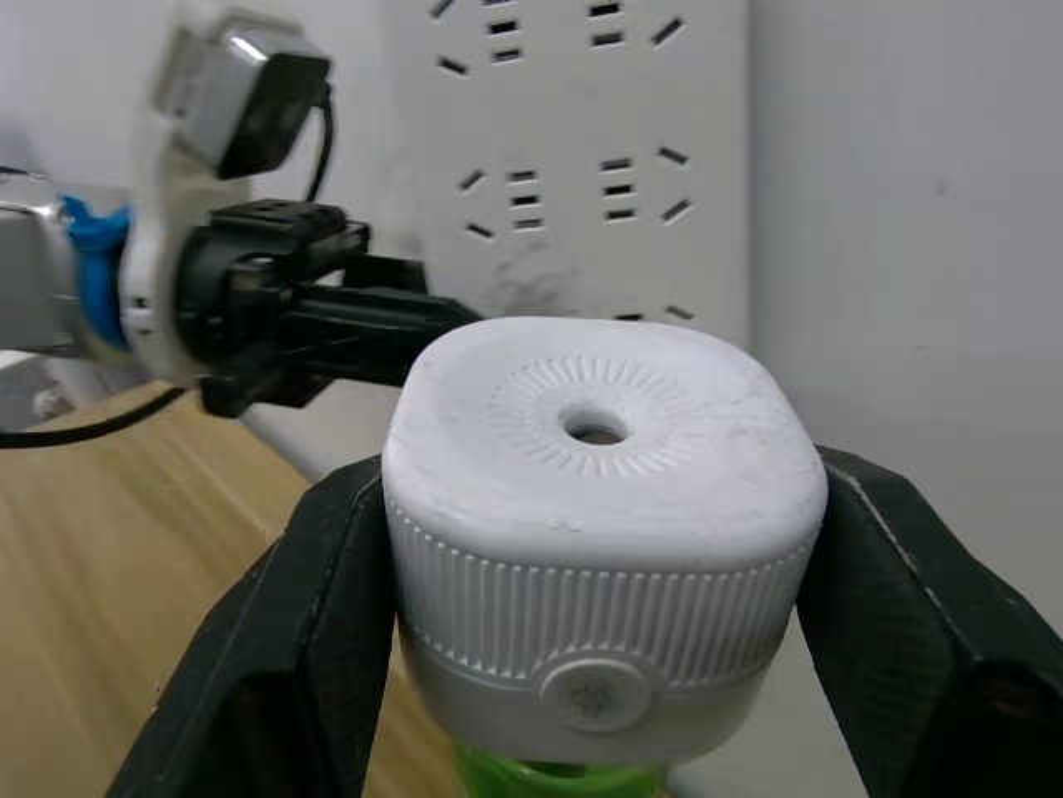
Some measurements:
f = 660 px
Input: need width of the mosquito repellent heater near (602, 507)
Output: About 1.9 in.
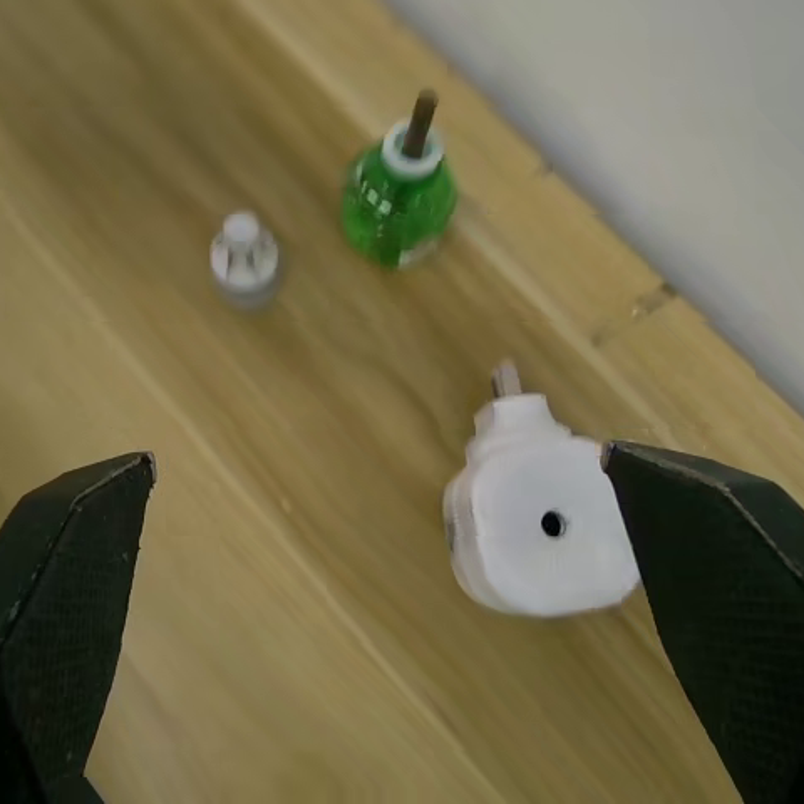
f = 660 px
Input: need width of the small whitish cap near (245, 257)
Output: About 1.1 in.
